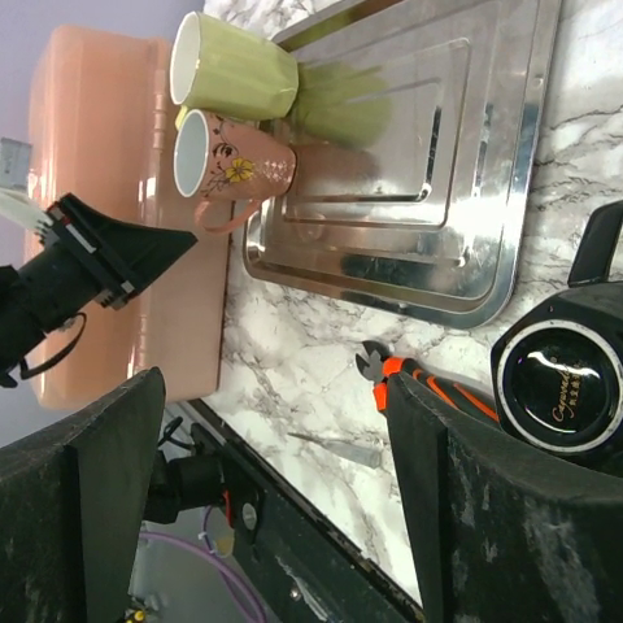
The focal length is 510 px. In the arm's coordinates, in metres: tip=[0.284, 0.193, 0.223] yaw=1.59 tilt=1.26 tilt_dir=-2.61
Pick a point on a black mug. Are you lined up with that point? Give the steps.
Black mug: pixel (597, 373)
Where the gripper would land if lowered straight down: (486, 376)
Error right in the picture ≈ 0.043 m
Error up in the picture ≈ 0.001 m
Picture right, in the arm's axes = (cos(yaw), sin(yaw)) = (cos(1.59), sin(1.59)) = (-0.019, 1.000)
Picture up, in the arm's axes = (-sin(yaw), cos(yaw)) = (-1.000, -0.019)
Move = error right * picture right + error up * picture up = 0.043 * (-0.019, 1.000) + 0.001 * (-1.000, -0.019) = (-0.002, 0.043) m
Target = tip + move = (0.284, 0.193) + (-0.002, 0.043) = (0.282, 0.236) m
Length of the move = sqrt((-0.002)^2 + 0.043^2) = 0.043 m
Lined up (within 0.02 m)? 0.043 >= 0.02, so no
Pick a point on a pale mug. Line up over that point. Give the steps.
Pale mug: pixel (229, 72)
Where the gripper would land if lowered straight down: (486, 376)
Error right in the picture ≈ -0.263 m
Error up in the picture ≈ 0.275 m
Picture right, in the arm's axes = (cos(yaw), sin(yaw)) = (cos(1.59), sin(1.59)) = (-0.019, 1.000)
Picture up, in the arm's axes = (-sin(yaw), cos(yaw)) = (-1.000, -0.019)
Move = error right * picture right + error up * picture up = -0.263 * (-0.019, 1.000) + 0.275 * (-1.000, -0.019) = (-0.270, -0.268) m
Target = tip + move = (0.284, 0.193) + (-0.270, -0.268) = (0.014, -0.075) m
Length of the move = sqrt((-0.270)^2 + (-0.268)^2) = 0.380 m
Lined up already (within 0.02 m)? 0.380 >= 0.02, so no
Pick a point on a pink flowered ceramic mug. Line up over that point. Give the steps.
Pink flowered ceramic mug: pixel (226, 161)
Where the gripper would land if lowered straight down: (486, 376)
Error right in the picture ≈ -0.283 m
Error up in the picture ≈ 0.199 m
Picture right, in the arm's axes = (cos(yaw), sin(yaw)) = (cos(1.59), sin(1.59)) = (-0.019, 1.000)
Picture up, in the arm's axes = (-sin(yaw), cos(yaw)) = (-1.000, -0.019)
Move = error right * picture right + error up * picture up = -0.283 * (-0.019, 1.000) + 0.199 * (-1.000, -0.019) = (-0.194, -0.287) m
Target = tip + move = (0.284, 0.193) + (-0.194, -0.287) = (0.090, -0.094) m
Length of the move = sqrt((-0.194)^2 + (-0.287)^2) = 0.346 m
Lined up already (within 0.02 m)? 0.346 >= 0.02, so no
